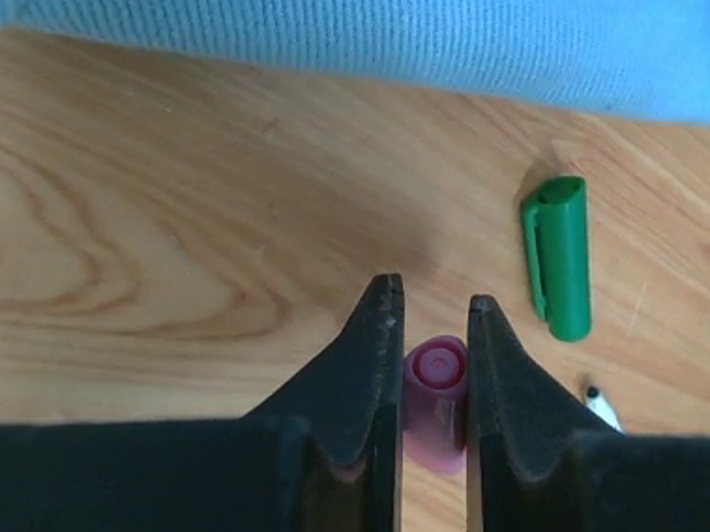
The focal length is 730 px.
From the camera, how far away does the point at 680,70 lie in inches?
5.22

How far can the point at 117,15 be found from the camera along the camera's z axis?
0.307ft

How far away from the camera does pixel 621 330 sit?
0.654ft

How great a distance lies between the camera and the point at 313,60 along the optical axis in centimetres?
10.8

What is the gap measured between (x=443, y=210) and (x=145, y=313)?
2.47 inches

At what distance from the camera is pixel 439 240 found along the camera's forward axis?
0.16 metres

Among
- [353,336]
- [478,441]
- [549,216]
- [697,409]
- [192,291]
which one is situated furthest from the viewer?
[697,409]

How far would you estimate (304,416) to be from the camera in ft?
0.28

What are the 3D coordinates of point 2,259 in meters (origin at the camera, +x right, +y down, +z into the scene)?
(-0.055, -0.001, 0.122)

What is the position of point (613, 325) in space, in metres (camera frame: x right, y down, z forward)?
(0.071, 0.016, 0.197)

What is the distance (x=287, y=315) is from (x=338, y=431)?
2.82 inches

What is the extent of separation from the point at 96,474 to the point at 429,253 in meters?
0.13

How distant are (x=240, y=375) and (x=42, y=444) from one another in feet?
0.38

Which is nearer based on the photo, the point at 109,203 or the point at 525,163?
the point at 109,203

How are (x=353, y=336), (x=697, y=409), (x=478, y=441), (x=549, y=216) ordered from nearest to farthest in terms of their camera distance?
1. (x=478, y=441)
2. (x=353, y=336)
3. (x=549, y=216)
4. (x=697, y=409)

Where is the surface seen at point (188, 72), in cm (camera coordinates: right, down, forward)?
(-2.7, -3.2, 12.2)

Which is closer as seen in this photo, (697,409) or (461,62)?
(461,62)

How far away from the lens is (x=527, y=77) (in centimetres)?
12.2

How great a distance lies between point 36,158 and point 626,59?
0.10 m

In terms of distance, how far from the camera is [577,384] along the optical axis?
200 millimetres

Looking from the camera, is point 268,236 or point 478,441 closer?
point 478,441

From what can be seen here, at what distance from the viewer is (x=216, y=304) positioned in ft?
0.46

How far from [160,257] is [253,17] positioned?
0.05 m
